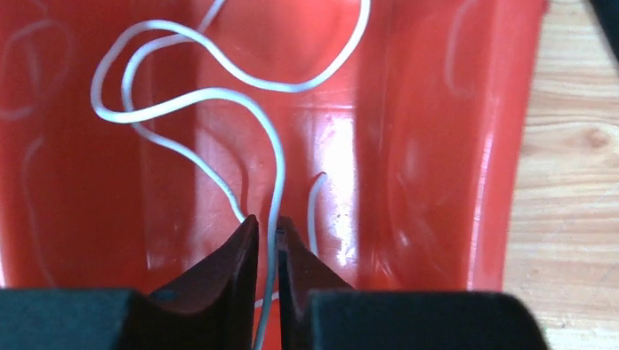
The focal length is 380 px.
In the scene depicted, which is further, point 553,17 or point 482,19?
point 553,17

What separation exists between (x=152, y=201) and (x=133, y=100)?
0.138 feet

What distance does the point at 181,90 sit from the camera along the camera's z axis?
0.486 ft

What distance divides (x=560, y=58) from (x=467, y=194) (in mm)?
108

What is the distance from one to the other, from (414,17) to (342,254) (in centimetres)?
9.7

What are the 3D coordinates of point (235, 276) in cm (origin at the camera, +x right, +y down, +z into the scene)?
(-1.7, 2.4, 8.8)

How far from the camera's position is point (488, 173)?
0.273 feet

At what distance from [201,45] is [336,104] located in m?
0.057

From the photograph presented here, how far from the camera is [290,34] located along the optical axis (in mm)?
147

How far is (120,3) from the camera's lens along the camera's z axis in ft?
0.417

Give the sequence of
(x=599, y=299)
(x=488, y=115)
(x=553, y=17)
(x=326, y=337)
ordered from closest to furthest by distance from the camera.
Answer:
(x=326, y=337)
(x=488, y=115)
(x=553, y=17)
(x=599, y=299)

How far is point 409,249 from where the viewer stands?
0.124 meters

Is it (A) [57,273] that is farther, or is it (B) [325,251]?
(B) [325,251]

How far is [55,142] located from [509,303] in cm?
10.5

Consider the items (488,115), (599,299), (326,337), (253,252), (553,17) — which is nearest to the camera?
(326,337)

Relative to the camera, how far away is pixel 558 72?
0.157m

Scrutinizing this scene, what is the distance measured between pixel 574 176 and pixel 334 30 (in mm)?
118

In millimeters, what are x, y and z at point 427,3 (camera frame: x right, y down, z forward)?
(34, -50, 112)

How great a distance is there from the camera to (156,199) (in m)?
0.156

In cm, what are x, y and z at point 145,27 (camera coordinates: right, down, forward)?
(-6.1, -5.5, 13.7)

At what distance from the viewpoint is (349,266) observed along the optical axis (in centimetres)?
16.7

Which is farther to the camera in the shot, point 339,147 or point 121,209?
point 339,147

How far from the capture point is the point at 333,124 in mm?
155
